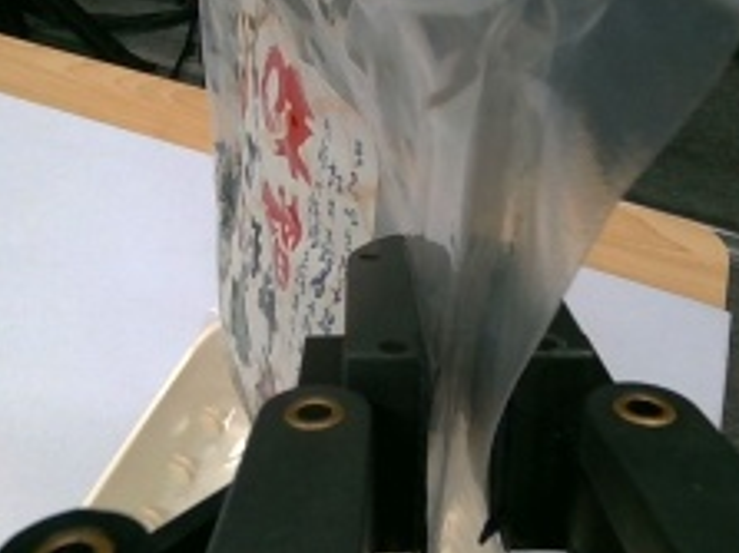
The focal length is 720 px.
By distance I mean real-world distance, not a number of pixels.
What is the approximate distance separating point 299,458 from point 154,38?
174.2 centimetres

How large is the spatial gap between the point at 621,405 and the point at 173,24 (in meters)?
1.747

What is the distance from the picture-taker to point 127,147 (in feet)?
1.507

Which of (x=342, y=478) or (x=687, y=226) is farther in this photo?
(x=687, y=226)

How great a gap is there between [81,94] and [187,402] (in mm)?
297

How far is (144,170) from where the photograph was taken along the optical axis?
44.7cm

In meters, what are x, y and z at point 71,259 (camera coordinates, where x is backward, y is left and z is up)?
(-0.405, 0.167, 0.009)

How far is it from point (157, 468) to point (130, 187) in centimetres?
20.0

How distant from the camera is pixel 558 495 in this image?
80 mm

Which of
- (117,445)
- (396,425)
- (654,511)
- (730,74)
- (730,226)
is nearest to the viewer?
(654,511)

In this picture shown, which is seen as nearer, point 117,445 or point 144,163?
point 117,445

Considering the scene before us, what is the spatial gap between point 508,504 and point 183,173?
398 mm

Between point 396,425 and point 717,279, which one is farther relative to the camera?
point 717,279

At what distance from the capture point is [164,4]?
1708 millimetres

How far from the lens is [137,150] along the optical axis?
18.03 inches

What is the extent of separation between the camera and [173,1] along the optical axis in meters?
1.707

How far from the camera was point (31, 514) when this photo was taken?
319mm

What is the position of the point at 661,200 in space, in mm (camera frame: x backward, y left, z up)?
(-1359, -556, 145)

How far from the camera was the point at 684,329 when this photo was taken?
380 mm

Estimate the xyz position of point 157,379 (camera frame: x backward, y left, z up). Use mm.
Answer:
(-359, 105, -51)

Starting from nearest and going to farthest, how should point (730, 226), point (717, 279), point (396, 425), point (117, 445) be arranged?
point (396, 425) < point (117, 445) < point (717, 279) < point (730, 226)

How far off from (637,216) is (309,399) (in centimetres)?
42.0

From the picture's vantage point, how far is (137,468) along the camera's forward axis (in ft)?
0.953
